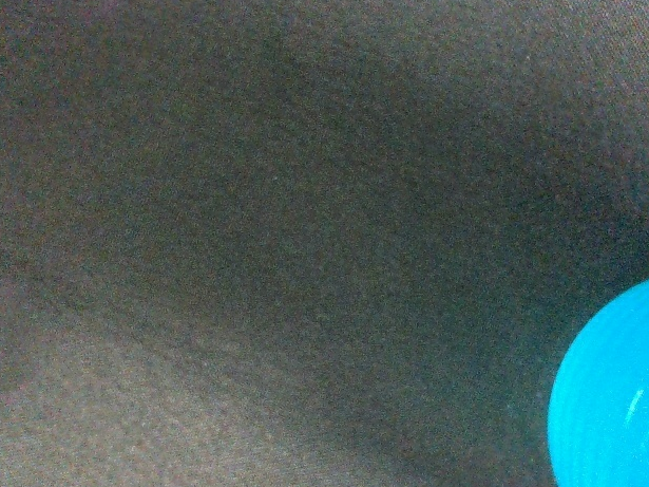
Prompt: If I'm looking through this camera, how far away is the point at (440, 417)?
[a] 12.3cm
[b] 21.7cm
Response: a

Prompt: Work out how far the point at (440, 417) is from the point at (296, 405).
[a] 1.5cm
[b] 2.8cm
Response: b

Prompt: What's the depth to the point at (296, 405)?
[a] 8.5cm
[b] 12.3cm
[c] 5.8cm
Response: b

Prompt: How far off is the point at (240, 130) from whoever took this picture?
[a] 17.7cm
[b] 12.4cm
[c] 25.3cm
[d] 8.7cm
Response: b

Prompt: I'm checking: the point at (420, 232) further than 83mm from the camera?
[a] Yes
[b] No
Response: a

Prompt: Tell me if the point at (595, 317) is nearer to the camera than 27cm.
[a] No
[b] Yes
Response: b

